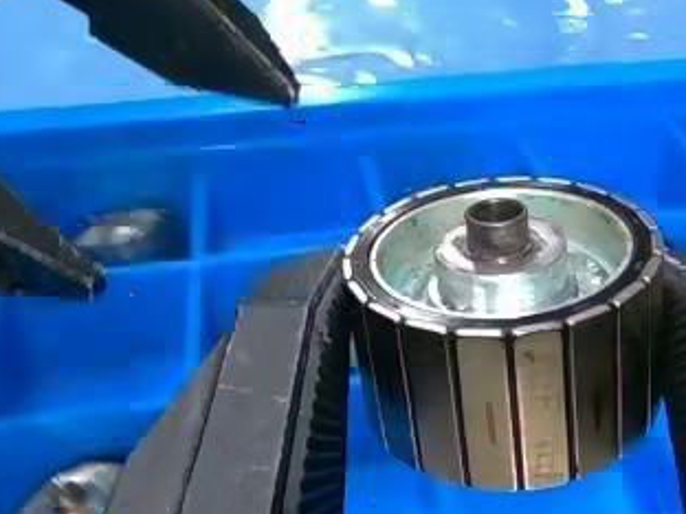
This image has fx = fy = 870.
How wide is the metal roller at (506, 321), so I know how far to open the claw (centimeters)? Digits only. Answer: 2.9
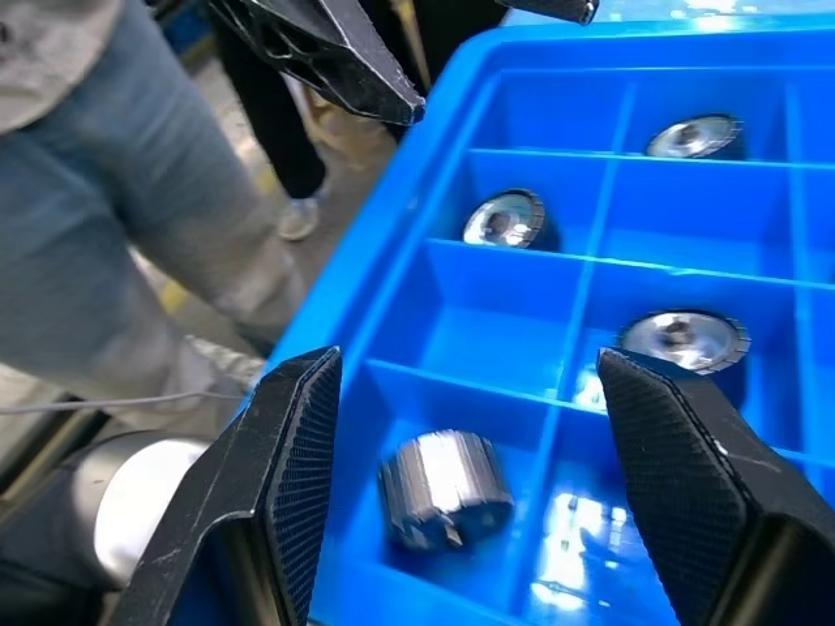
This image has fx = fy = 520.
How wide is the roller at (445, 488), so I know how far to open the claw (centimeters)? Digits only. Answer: 3.4
